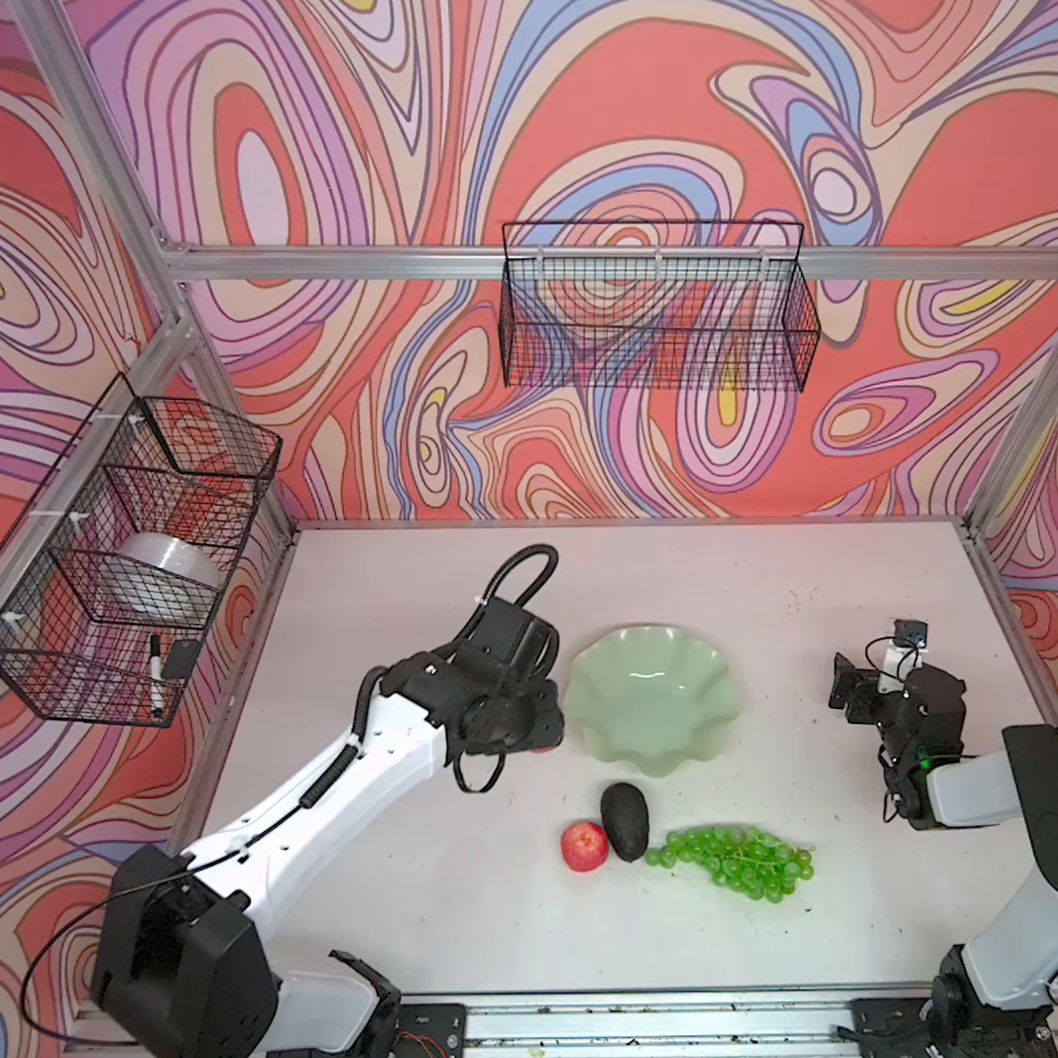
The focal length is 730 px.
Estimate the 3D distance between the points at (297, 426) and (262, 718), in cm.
44.6
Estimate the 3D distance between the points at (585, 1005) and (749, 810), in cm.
29.9
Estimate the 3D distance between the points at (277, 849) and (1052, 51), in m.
1.060
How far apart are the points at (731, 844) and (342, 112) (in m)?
0.942
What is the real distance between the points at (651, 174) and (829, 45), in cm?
22.3
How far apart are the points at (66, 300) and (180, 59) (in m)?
0.279
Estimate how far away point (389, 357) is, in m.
1.040
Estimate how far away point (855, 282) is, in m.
0.980
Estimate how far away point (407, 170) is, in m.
0.857
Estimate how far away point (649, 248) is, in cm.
93.5
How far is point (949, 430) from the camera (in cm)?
116.0
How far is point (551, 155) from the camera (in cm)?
85.6
